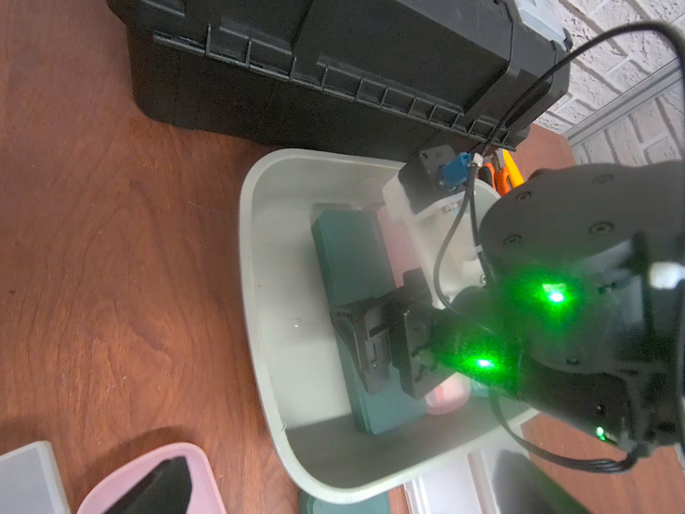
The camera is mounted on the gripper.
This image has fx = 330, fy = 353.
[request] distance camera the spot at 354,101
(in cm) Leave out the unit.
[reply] 29.2
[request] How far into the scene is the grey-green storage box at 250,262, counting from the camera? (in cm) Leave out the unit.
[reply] 23.0
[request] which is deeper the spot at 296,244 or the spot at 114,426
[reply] spot at 296,244
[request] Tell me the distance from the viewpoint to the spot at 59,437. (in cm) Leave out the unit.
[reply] 20.0
